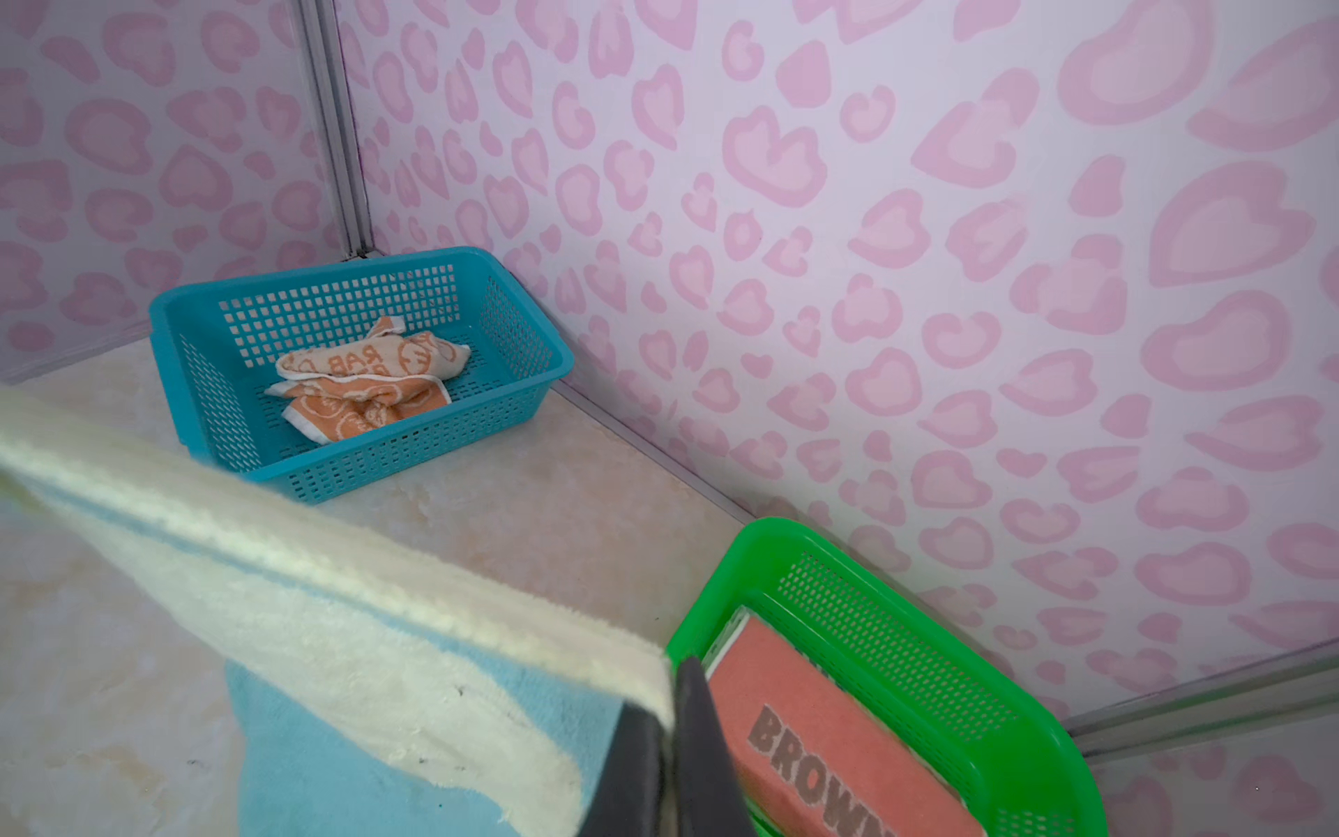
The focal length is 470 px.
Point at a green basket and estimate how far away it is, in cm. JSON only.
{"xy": [973, 725], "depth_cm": 48.1}
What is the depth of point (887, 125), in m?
0.372
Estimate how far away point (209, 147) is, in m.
0.577
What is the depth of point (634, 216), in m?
0.521
